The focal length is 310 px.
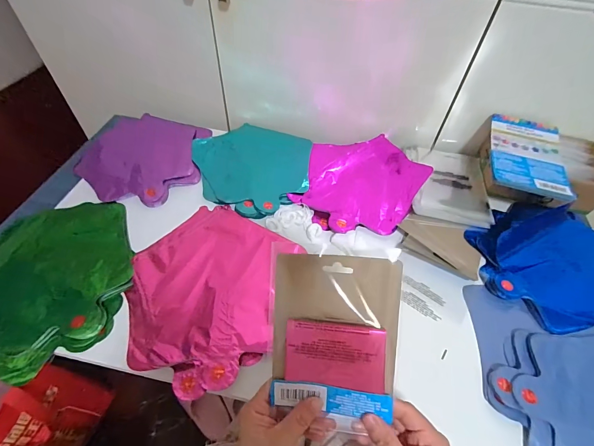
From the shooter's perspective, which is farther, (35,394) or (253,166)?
(35,394)

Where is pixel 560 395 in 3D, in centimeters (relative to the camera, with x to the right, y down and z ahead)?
(30.7, 20.0, 36.2)

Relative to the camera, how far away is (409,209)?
21.02 inches

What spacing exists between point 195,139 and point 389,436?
1.961 ft

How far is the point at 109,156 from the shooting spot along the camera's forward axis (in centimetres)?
63.0

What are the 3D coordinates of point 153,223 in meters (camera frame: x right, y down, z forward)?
(-0.234, 0.000, 0.509)

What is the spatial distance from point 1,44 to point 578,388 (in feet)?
4.825

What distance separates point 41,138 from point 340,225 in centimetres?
89.9

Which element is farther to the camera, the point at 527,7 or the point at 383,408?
the point at 527,7

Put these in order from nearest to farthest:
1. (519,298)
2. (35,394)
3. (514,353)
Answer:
(514,353) → (519,298) → (35,394)

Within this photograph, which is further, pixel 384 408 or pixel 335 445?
pixel 335 445

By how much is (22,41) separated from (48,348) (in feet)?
3.416

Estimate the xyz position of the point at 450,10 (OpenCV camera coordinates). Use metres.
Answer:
(0.248, -0.345, 0.506)

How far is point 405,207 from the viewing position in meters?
0.535

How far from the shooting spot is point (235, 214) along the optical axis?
0.526 meters

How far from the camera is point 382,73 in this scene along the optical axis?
1.977 feet

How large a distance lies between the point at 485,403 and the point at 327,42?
60.8cm

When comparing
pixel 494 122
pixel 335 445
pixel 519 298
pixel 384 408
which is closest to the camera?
pixel 384 408

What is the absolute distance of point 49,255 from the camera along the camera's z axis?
47.3 cm

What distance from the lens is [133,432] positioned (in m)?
0.950

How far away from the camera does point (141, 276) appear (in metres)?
0.437

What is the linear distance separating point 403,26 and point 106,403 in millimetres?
1224

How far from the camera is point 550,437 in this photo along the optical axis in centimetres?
33.9
